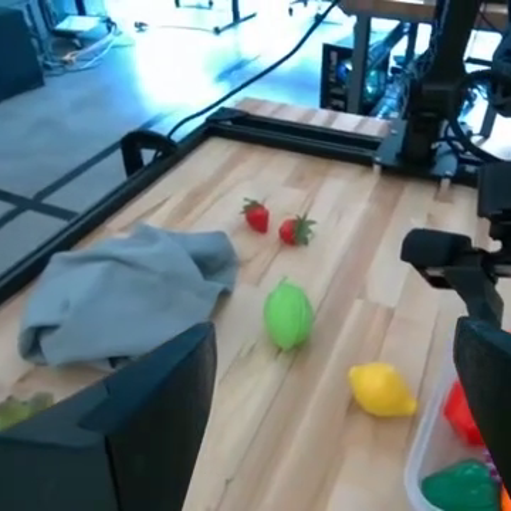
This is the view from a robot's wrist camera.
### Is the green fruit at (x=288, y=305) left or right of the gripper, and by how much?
Left by 1.4 cm

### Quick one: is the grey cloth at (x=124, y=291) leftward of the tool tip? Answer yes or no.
Yes

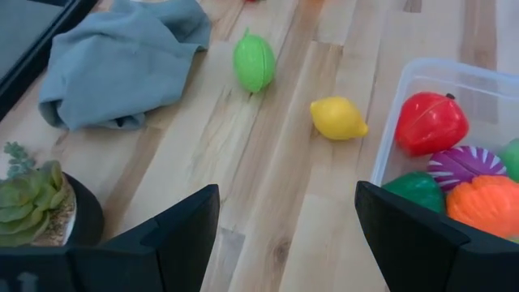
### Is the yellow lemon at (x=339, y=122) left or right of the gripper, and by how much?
Right by 6.4 cm

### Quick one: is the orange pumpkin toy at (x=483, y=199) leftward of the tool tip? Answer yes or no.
No

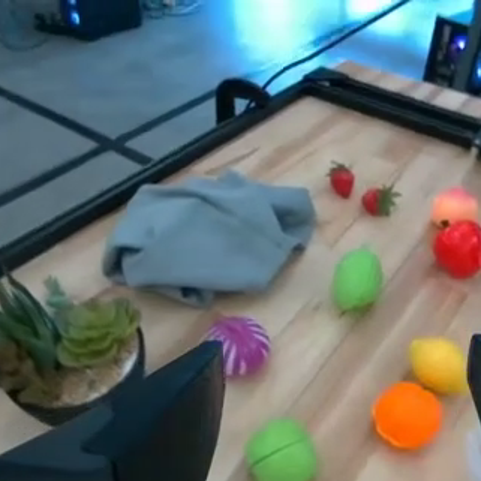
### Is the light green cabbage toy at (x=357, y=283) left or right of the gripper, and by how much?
Right by 4.3 cm

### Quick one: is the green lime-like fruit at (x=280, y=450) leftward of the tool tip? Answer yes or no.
Yes

